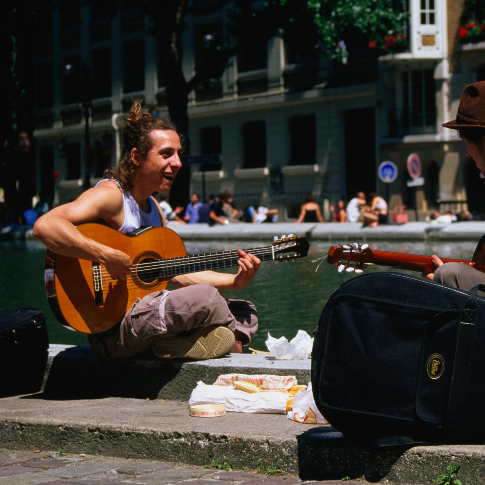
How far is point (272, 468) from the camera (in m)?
3.367
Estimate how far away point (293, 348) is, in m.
4.742
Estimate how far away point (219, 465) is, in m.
3.479
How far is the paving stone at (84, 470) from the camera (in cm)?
358.8
